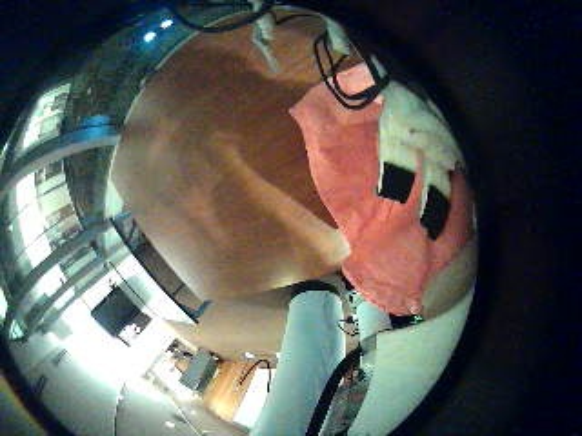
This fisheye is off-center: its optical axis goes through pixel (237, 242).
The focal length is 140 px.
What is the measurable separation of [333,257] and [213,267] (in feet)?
0.945

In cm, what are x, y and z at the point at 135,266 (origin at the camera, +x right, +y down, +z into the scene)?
(-58.4, 14.1, 66.8)

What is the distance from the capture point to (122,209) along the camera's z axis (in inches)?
47.32

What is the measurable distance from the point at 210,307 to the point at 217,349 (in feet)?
10.600

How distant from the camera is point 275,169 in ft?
0.632

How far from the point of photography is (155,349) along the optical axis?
498.6 centimetres

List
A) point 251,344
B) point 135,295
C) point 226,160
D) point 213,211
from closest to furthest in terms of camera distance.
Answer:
point 226,160, point 213,211, point 135,295, point 251,344

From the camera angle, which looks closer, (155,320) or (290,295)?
(290,295)

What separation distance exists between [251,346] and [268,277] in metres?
3.337

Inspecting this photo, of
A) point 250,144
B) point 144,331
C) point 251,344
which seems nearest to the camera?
point 250,144

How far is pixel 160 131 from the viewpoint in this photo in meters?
0.219

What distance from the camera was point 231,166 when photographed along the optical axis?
0.214 m

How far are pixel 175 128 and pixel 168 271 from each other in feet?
8.246

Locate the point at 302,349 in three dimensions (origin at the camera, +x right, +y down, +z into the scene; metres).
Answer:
(0.435, 0.713, 0.687)

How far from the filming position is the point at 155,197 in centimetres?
31.9

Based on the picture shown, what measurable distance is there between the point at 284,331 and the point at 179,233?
88.48 inches

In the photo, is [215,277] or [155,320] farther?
[155,320]

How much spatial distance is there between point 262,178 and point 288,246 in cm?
13.1

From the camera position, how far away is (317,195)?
0.612 feet

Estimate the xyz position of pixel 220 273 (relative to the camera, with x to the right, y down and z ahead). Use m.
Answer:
(-0.043, 0.087, 0.365)

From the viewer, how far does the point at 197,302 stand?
233.7 centimetres

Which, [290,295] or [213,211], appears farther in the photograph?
[290,295]

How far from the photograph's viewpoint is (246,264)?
12.33 inches
